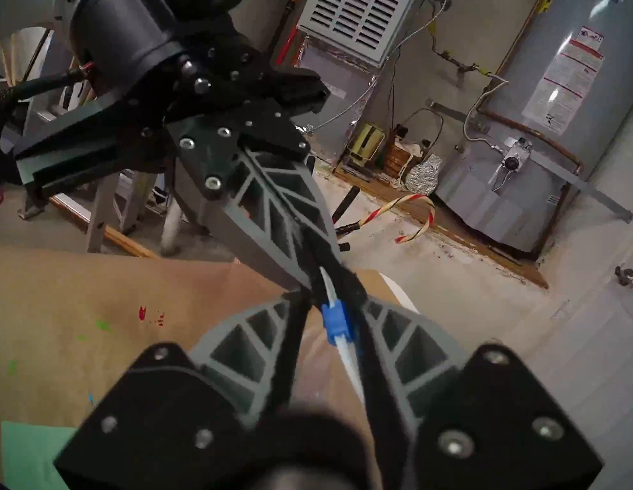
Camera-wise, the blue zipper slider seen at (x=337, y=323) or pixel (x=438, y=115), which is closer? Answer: The blue zipper slider seen at (x=337, y=323).
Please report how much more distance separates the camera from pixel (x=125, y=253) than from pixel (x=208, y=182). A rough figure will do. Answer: 1.09 m.
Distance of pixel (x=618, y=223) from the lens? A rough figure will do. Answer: 1.05 m.
